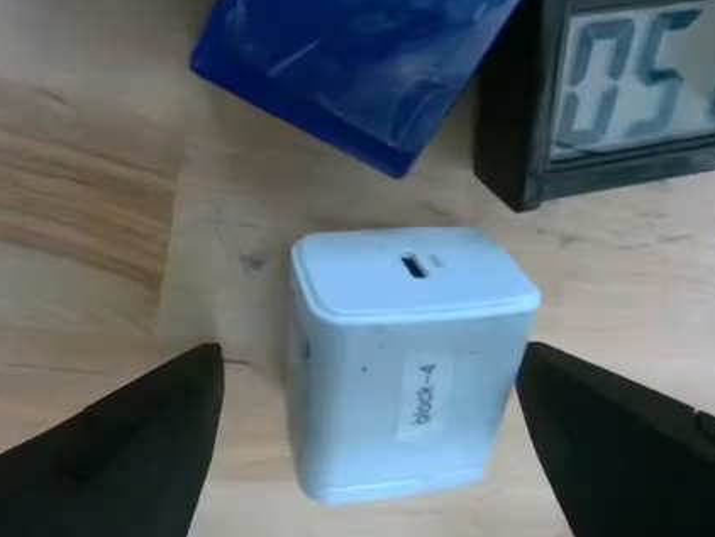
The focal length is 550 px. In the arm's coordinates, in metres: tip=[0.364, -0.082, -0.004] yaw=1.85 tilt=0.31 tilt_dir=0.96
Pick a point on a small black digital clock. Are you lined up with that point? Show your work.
Small black digital clock: pixel (671, 68)
Spot straight below the gripper: (375, 361)
Gap right in the image ≈ 0.042 m
Gap up in the image ≈ 0.056 m
Image right, in the arm's axes = (cos(yaw), sin(yaw)) = (cos(1.85), sin(1.85)) = (-0.276, 0.961)
Image up, in the arm's axes = (-sin(yaw), cos(yaw)) = (-0.961, -0.276)
Move = gap right × image right + gap up × image up = 0.042 × (-0.276, 0.961) + 0.056 × (-0.961, -0.276) = (-0.065, 0.025) m
Target = tip + move = (0.364, -0.082) + (-0.065, 0.025) = (0.299, -0.057) m
Length of the move = √((-0.065)² + 0.025²) = 0.070 m
Lined up (within 0.02 m)? 0.070 ≥ 0.02, so no
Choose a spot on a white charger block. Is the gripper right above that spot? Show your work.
White charger block: pixel (415, 297)
Spot straight below the gripper: (375, 361)
Gap right in the image ≈ 0.000 m
Gap up in the image ≈ 0.027 m
Image right, in the arm's axes = (cos(yaw), sin(yaw)) = (cos(1.85), sin(1.85)) = (-0.276, 0.961)
Image up, in the arm's axes = (-sin(yaw), cos(yaw)) = (-0.961, -0.276)
Move = gap right × image right + gap up × image up = 0.000 × (-0.276, 0.961) + 0.027 × (-0.961, -0.276) = (-0.026, -0.007) m
Target = tip + move = (0.364, -0.082) + (-0.026, -0.007) = (0.338, -0.089) m
Length of the move = √((-0.026)² + (-0.007)²) = 0.027 m
Lined up (within 0.02 m)? 0.027 ≥ 0.02, so no
